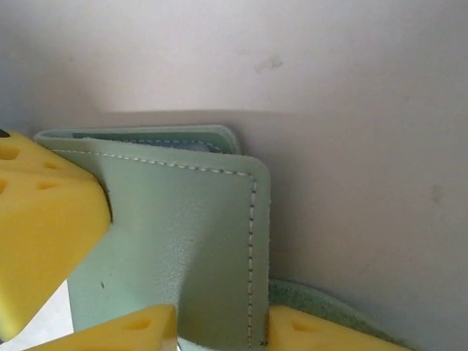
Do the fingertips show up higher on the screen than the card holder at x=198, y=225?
No.
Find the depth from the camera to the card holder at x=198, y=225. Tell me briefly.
9 cm.
